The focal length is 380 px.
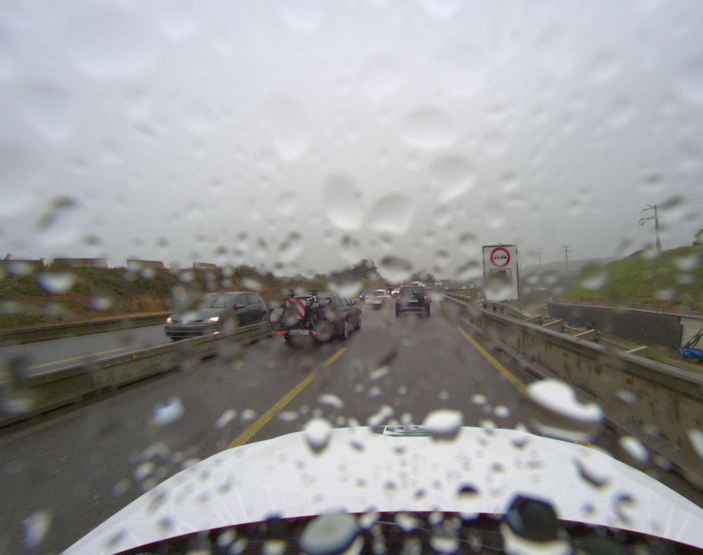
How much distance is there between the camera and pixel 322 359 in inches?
372

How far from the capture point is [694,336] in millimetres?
47984

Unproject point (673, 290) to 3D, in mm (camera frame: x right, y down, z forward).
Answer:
(61291, 2456, 63816)

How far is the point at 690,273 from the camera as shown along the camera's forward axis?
65331 millimetres

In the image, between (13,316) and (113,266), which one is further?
(113,266)

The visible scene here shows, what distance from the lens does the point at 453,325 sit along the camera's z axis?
1315 centimetres

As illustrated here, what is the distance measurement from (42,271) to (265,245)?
26.3m

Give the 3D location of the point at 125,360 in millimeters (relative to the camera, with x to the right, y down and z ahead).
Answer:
(-3614, 1337, 6667)

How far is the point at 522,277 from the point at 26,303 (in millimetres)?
24120

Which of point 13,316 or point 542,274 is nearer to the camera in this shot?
point 542,274

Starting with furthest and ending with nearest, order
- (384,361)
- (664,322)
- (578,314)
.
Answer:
1. (664,322)
2. (578,314)
3. (384,361)

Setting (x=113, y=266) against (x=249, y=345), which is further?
(x=113, y=266)

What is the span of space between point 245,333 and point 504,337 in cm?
612

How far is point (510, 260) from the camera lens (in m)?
12.8

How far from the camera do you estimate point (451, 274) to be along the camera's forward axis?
13.4 m

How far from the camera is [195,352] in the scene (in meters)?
8.61

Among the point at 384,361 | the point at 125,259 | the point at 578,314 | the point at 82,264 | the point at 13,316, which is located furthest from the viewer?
the point at 125,259

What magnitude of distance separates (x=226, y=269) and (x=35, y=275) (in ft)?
60.1

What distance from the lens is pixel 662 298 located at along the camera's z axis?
63.1m

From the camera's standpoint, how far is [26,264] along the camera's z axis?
2926cm

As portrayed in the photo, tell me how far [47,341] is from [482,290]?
14588mm

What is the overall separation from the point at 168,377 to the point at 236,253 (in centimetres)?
341

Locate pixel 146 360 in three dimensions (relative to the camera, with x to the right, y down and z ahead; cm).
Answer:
(-358, 146, 723)
